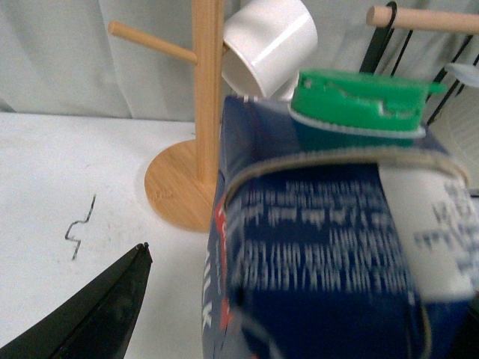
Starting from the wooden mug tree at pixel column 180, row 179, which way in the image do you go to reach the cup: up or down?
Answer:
up
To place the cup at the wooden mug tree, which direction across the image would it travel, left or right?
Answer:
left
